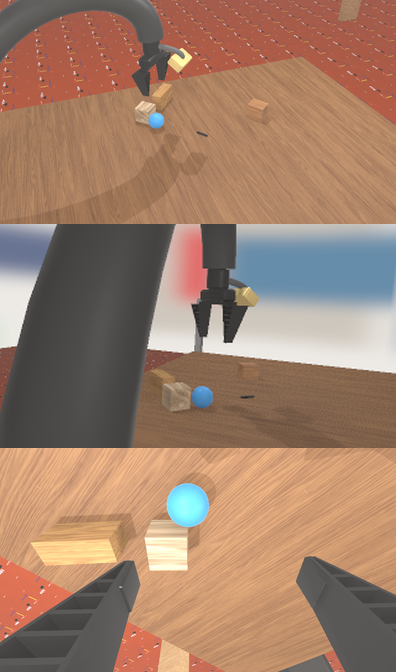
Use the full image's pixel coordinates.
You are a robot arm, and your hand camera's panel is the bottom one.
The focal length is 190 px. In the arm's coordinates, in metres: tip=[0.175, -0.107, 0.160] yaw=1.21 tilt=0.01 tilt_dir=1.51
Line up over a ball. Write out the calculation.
Ball: at (187, 505)
Spot straight below the gripper: (205, 497)
Offset right in the picture ≈ -0.019 m
Offset up in the picture ≈ -0.002 m
Picture right, in the arm's axes = (cos(yaw), sin(yaw)) = (cos(1.21), sin(1.21)) = (0.353, 0.936)
Picture up, in the arm's axes = (-sin(yaw), cos(yaw)) = (-0.936, 0.353)
Move = offset right · picture right + offset up · picture up = -0.019 · (0.353, 0.936) + (-0.002) · (-0.936, 0.353) = (-0.005, -0.018) m
New position = tip + move = (0.175, -0.107) + (-0.005, -0.018) = (0.170, -0.125) m
Length of the move = √((-0.005)² + (-0.018)²) = 0.019 m
Lined up before moving (within 0.02 m)? 0.019 < 0.02, so yes
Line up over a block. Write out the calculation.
Block: at (166, 545)
Spot straight below the gripper: (205, 497)
Offset right in the picture ≈ -0.045 m
Offset up in the picture ≈ -0.047 m
Picture right, in the arm's axes = (cos(yaw), sin(yaw)) = (cos(1.21), sin(1.21)) = (0.353, 0.936)
Picture up, in the arm's axes = (-sin(yaw), cos(yaw)) = (-0.936, 0.353)
Move = offset right · picture right + offset up · picture up = -0.045 · (0.353, 0.936) + (-0.047) · (-0.936, 0.353) = (0.028, -0.059) m
New position = tip + move = (0.175, -0.107) + (0.028, -0.059) = (0.203, -0.166) m
Length of the move = √(0.028² + (-0.059)²) = 0.065 m
Lined up before moving (within 0.02 m)? 0.065 ≥ 0.02, so no
